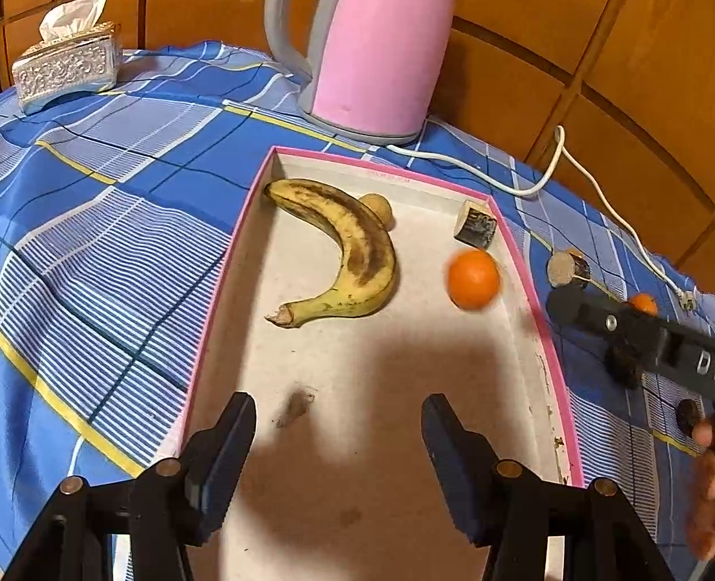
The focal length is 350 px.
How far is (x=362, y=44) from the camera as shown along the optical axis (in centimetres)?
25.9

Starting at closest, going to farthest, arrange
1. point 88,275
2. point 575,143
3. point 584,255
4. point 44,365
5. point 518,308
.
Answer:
point 44,365 < point 88,275 < point 518,308 < point 584,255 < point 575,143

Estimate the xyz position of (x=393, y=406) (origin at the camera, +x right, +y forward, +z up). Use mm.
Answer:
(19, 169, -59)

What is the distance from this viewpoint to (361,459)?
0.483 ft

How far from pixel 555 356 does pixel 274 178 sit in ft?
0.750

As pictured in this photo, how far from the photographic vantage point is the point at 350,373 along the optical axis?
17.4cm

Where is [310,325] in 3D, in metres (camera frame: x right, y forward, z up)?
(-0.025, 0.186, -0.019)

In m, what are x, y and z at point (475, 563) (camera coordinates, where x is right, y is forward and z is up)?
(0.060, 0.124, -0.130)

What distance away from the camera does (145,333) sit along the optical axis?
156 millimetres

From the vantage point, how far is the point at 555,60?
13.78 inches

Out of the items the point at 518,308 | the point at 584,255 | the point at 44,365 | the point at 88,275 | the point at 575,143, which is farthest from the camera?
the point at 575,143

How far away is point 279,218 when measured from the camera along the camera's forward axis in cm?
23.4

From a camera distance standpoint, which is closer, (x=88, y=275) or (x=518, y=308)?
(x=88, y=275)

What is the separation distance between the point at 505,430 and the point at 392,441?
70mm

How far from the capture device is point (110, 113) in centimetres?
29.9

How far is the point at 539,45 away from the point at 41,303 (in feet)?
1.941

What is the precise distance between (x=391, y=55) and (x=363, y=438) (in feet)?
1.014

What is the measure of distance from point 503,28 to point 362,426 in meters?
0.505

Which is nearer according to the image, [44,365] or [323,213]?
[44,365]

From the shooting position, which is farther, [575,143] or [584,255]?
[575,143]

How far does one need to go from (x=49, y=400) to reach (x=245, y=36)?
600 millimetres

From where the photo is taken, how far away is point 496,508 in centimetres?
6.0

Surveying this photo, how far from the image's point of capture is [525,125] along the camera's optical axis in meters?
0.437
